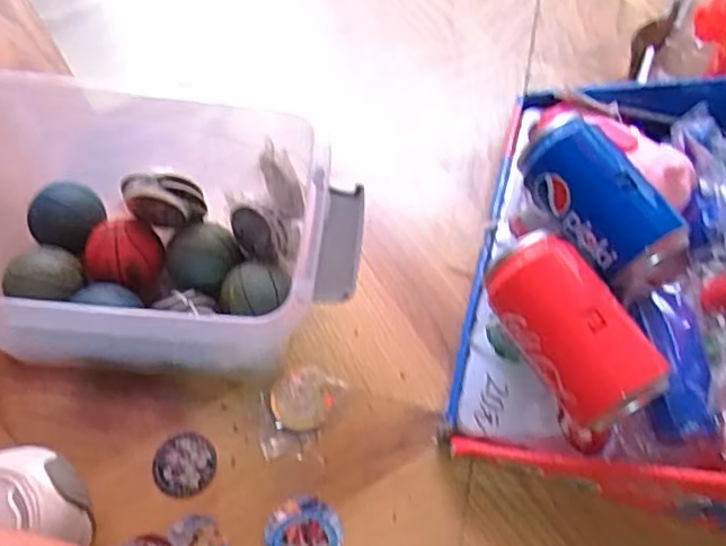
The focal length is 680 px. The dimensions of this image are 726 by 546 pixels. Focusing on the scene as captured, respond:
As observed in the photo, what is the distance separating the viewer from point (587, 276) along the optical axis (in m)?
0.41

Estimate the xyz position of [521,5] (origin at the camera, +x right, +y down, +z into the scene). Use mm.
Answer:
(169, -286, 724)

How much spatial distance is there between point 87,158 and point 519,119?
1.291 feet

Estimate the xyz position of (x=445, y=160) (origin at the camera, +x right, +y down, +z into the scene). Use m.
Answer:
(0.078, -0.105, 0.635)

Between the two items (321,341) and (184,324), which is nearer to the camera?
(184,324)

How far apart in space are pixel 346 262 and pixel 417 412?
145 mm

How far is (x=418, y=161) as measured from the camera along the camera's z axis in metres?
0.65

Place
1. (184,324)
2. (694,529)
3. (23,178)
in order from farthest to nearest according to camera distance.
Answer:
(23,178), (694,529), (184,324)

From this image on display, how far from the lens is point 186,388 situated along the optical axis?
1.697ft

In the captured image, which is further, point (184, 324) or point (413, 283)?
point (413, 283)

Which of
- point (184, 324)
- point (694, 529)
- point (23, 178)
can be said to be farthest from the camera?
point (23, 178)

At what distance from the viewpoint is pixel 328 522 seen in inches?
18.75

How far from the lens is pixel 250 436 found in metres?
0.50

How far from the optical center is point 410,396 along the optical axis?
528mm

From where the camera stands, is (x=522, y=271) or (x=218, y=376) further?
(x=218, y=376)

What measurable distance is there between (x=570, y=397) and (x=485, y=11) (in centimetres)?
46.0

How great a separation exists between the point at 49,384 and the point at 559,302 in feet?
1.25

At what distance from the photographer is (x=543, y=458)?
44.5 centimetres

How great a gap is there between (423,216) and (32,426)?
0.36m

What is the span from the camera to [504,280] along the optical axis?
42.8 centimetres

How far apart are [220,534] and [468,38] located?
515 mm

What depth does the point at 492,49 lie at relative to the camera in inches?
27.15

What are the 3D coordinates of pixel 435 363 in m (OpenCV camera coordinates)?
(0.057, 0.072, 0.535)
